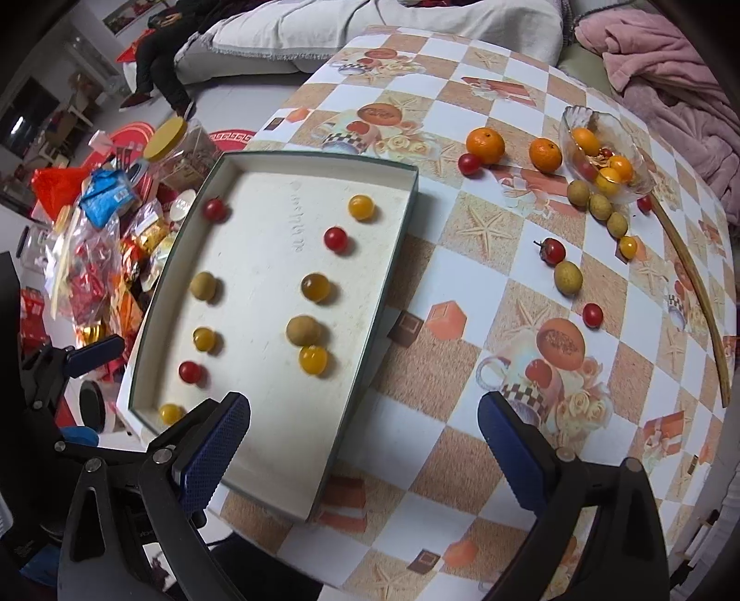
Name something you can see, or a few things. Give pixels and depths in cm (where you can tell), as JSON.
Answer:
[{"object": "table", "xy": [463, 287], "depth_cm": 21.4}, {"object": "bowl", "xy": [620, 139]}]

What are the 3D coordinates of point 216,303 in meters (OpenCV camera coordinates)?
(-0.135, -0.011, 0.239)

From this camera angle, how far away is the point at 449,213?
22.7 cm

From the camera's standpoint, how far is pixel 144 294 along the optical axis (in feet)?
1.35

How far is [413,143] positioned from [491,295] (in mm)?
171

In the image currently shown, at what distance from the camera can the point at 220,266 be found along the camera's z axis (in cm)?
24.6

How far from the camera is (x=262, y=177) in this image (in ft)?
0.86

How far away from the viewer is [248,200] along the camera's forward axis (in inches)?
10.15

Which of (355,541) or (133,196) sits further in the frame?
(133,196)

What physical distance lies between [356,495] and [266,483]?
7.5 centimetres

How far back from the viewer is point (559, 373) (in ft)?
0.61

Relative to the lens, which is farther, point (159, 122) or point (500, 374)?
point (159, 122)

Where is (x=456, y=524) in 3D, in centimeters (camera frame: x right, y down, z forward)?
(7.6, 17.0, 17.6)

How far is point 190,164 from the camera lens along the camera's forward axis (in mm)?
409

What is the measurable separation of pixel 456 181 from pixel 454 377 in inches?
6.85

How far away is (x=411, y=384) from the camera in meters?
0.21

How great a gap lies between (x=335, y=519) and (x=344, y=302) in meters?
0.18

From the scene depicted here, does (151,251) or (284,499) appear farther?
(151,251)
